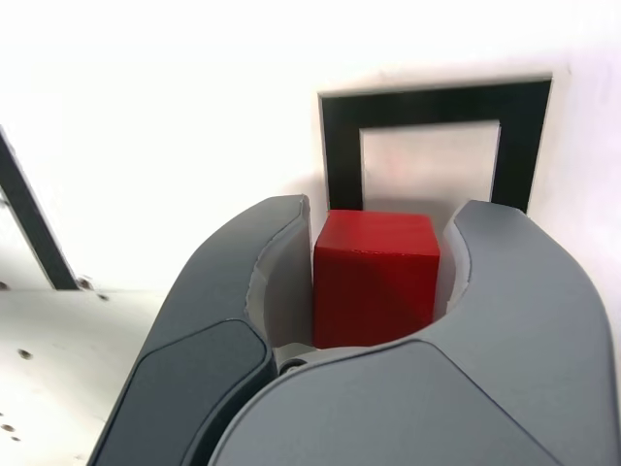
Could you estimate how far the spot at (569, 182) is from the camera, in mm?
Approximately 175 mm
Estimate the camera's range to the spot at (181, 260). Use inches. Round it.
Approximately 9 in
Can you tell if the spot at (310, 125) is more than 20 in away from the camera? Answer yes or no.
No
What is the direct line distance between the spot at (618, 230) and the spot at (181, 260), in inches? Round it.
Approximately 9 in
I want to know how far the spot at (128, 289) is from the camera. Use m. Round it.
Approximately 0.24 m
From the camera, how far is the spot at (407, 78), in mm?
Approximately 162 mm
